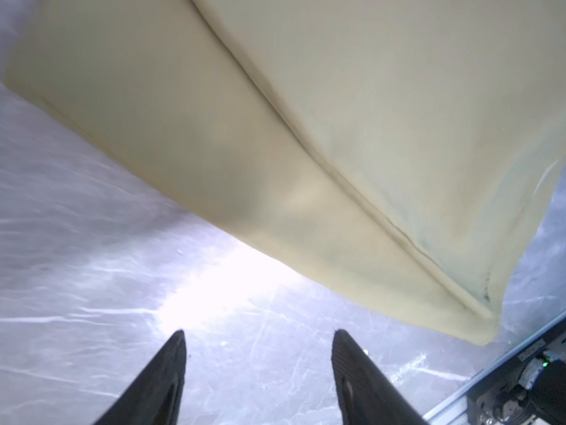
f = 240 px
* **point (499, 83) z-depth:** 20.0cm.
* **far object point (203, 279) vs point (467, 22):** Point (467, 22).
* **depth at point (404, 139):** 17.6cm.
* **point (13, 344) camera range:** 11.4cm.
* **point (542, 353) z distance from camera:** 32.4cm.
* **point (152, 59) distance from lens:** 11.0cm.
